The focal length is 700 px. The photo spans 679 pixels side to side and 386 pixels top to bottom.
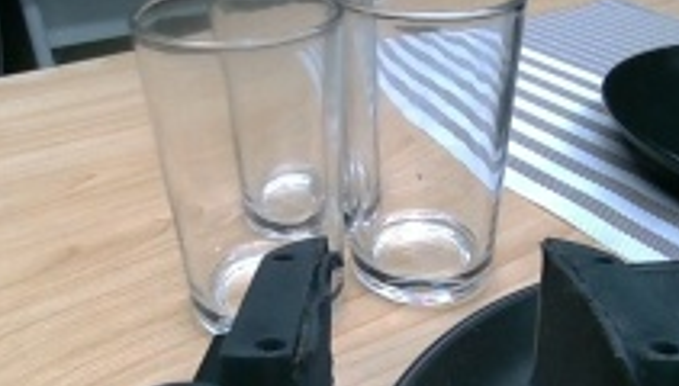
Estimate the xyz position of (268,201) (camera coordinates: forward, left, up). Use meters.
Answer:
(0.217, 0.021, -0.003)

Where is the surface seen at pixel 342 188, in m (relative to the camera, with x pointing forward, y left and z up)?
(0.240, -0.001, 0.001)

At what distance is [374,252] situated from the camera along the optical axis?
258mm

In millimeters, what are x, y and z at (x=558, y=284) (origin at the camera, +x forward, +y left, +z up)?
(94, -30, -13)

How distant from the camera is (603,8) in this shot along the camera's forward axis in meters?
0.596

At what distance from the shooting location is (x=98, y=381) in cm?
23.4

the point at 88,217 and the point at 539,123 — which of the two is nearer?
the point at 88,217

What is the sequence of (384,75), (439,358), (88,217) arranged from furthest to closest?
(88,217) > (384,75) > (439,358)

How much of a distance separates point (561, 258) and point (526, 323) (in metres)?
0.114

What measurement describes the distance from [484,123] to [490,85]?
0.045 feet

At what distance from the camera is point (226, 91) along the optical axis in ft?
0.644

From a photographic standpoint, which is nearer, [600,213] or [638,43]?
[600,213]

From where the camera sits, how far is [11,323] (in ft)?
0.861

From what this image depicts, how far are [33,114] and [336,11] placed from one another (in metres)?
0.283

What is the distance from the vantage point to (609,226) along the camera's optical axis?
0.305 metres

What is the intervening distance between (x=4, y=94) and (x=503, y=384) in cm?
38.6

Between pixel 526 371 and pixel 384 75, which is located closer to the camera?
pixel 526 371

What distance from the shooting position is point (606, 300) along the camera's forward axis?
83mm

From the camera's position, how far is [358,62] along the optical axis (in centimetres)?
22.2

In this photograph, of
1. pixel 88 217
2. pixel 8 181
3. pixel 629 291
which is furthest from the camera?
pixel 8 181

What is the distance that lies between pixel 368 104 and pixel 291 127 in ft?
0.106

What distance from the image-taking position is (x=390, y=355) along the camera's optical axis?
240 millimetres

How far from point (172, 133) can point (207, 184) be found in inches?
0.72
